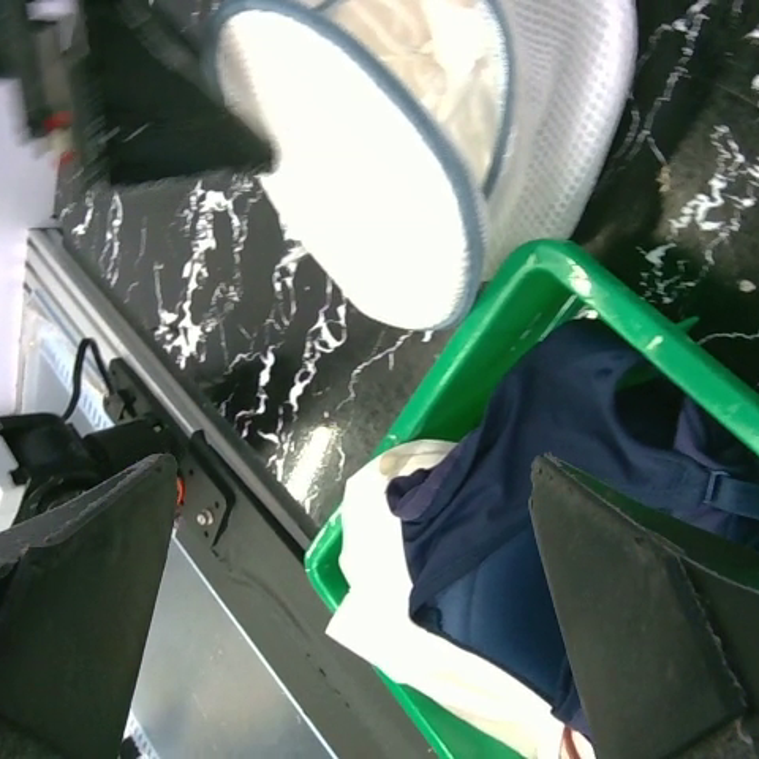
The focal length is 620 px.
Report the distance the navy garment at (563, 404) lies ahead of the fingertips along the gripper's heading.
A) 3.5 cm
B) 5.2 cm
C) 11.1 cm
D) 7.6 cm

D

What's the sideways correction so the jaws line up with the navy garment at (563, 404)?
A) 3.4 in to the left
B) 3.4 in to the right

B

